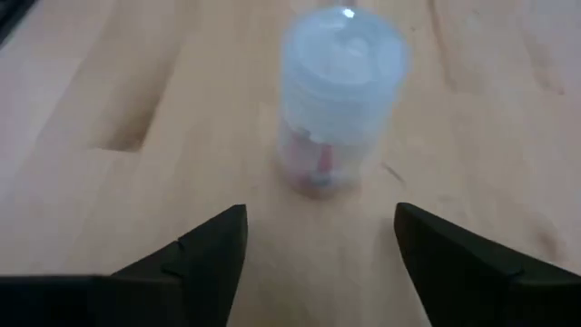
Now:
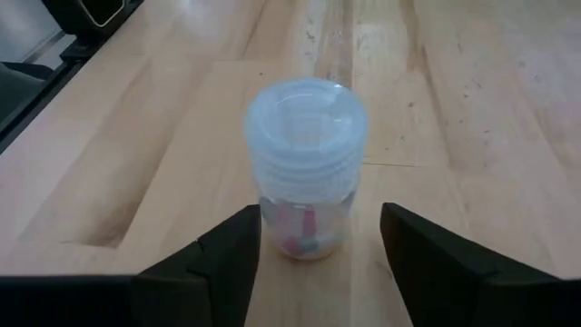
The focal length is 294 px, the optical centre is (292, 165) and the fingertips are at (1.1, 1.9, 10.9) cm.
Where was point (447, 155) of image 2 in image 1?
[444, 81]
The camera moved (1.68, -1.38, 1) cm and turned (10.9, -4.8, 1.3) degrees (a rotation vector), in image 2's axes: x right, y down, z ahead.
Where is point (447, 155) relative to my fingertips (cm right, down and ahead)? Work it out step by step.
In image 1: (444, 81)
Lens distortion: small
Without the rotation = (444, 81) rotated by (-10.9, 4.8, -1.3) degrees = (469, 133)
Shift in x = 469 - 447 = 22 px
Pixels from centre = 469 - 292 = 177 px
Depth = (focal length * move right - pixels from centre * move ahead) / shift = (294 * 1.68 - 177 * 1) / 22 = (493.92 - 177) / 22 = 316.92 / 22 = 14.4 cm
Right of the camera = (x - centre x) * depth / focal length = (447 - 292) * 14.4 / 294 = 7.6 cm
Down from the camera = (y - centre y) * depth / focal length = (155 - 165) * 14.4 / 294 = -0.5 cm
From the fingertips = (right, down, depth) - fingertips = (7.6, -0.5, 14.4) - (1.1, 1.9, 10.9) = (6.5, -2.4, 3.5) cm
Between the fingers? no
